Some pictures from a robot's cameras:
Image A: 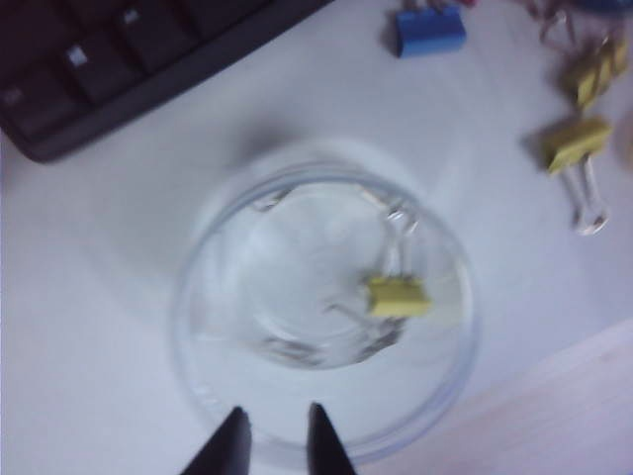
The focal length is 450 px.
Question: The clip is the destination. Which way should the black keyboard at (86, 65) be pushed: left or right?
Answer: right

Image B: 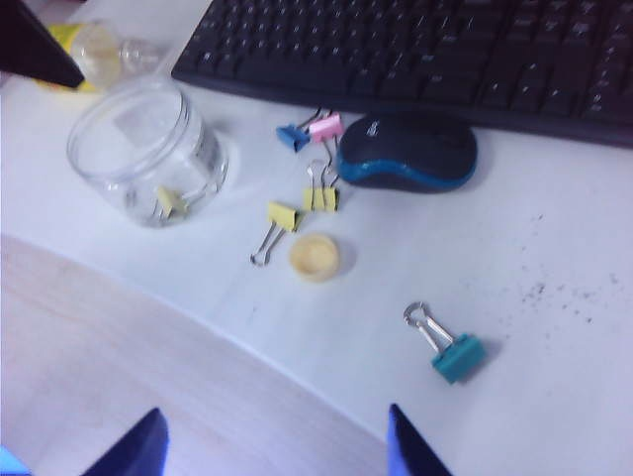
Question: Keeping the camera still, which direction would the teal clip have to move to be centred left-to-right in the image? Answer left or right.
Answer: left

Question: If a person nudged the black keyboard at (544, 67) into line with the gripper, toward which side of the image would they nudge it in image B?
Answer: left

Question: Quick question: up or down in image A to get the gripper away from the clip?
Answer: down

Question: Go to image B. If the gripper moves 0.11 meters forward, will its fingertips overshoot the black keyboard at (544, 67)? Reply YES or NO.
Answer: NO

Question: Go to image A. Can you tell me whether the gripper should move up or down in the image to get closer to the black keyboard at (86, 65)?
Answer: up

